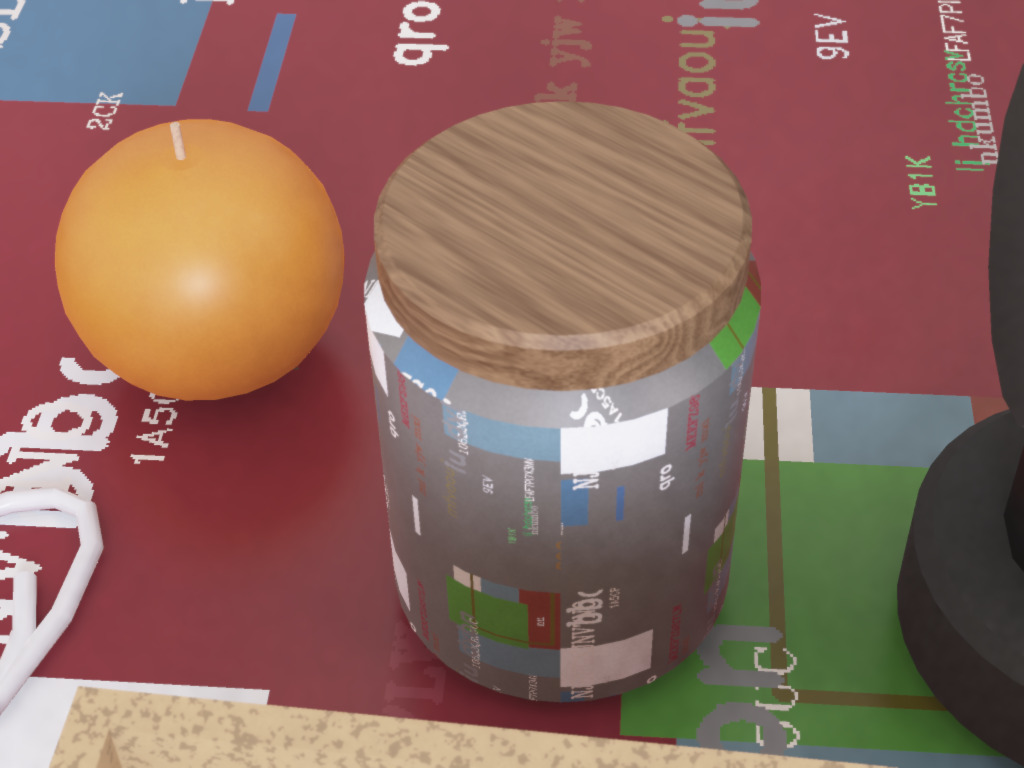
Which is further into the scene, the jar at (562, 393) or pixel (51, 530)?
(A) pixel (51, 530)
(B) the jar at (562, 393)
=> A
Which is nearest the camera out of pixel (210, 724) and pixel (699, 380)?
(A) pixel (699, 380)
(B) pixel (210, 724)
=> B
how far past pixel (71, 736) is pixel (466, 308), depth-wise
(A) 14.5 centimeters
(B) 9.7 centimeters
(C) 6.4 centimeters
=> C
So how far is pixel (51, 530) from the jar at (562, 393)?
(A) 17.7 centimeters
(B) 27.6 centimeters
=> A
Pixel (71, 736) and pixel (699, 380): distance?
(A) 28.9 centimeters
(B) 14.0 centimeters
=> B
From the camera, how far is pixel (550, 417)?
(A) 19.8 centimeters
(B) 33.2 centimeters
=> B
